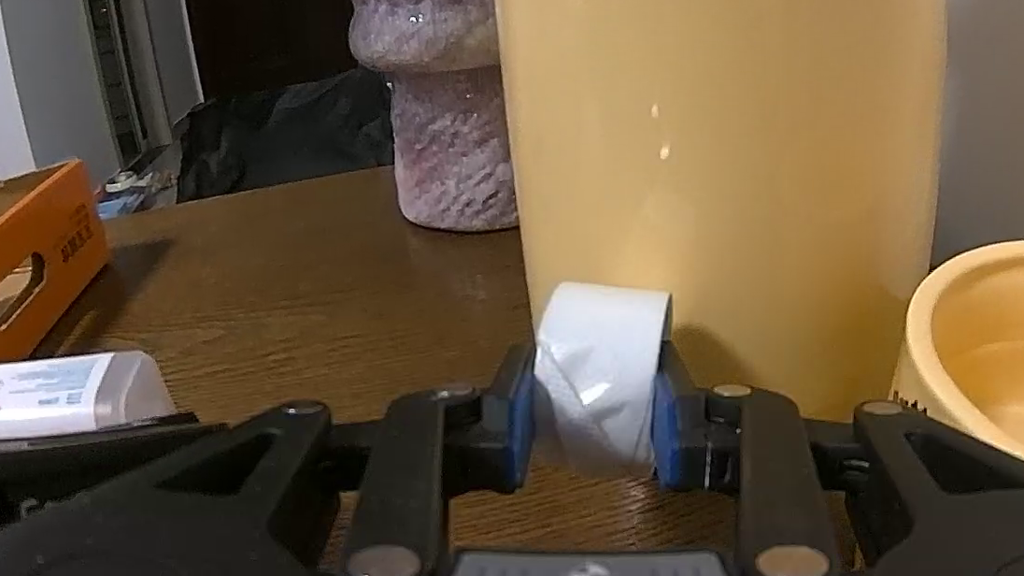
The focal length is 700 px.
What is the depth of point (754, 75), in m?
0.154
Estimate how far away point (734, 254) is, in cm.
17.2
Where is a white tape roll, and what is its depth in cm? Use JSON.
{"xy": [602, 338], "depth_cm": 13.0}
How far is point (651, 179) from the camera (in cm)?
17.2
